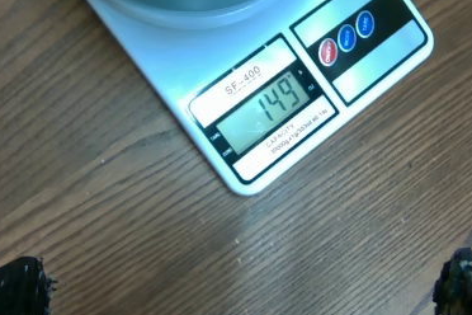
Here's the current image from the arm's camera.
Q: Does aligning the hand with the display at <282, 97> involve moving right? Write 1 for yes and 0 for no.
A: 1
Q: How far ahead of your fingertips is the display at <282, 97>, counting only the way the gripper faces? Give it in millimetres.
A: 143 millimetres.
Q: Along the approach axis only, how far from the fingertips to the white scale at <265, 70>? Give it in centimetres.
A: 14.9 centimetres.
